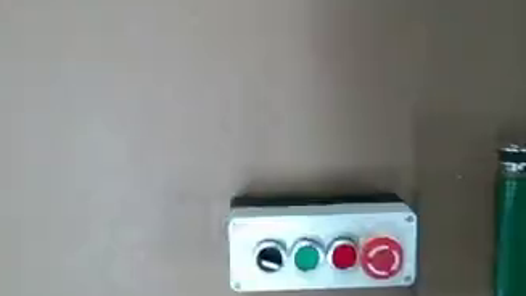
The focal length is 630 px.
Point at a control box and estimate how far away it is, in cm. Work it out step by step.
Position in the image: (320, 243)
Opposite edges: (229, 242), (419, 242)
Size in the image = 419 - 229 = 190 px
True size ≈ 17.2 cm
Distance = focal length * true size / size in the image = 630 * 17.2 / 190 = 57.0 cm
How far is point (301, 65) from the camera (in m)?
0.601
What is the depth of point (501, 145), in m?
0.620
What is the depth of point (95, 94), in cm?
60.4
